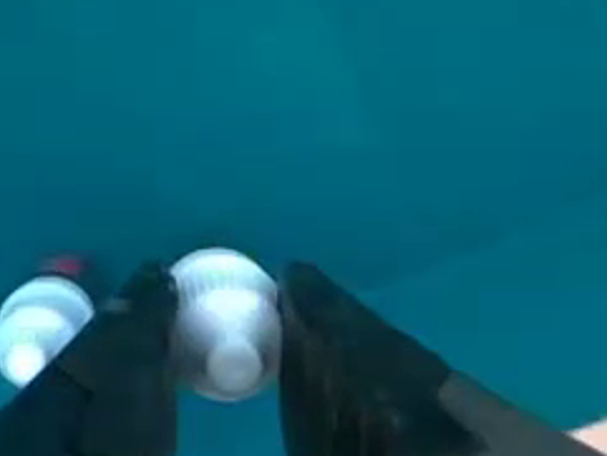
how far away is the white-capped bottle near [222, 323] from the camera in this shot 103 millimetres
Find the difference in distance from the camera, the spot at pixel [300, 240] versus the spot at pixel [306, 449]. 83 millimetres
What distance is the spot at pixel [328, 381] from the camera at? 82 millimetres
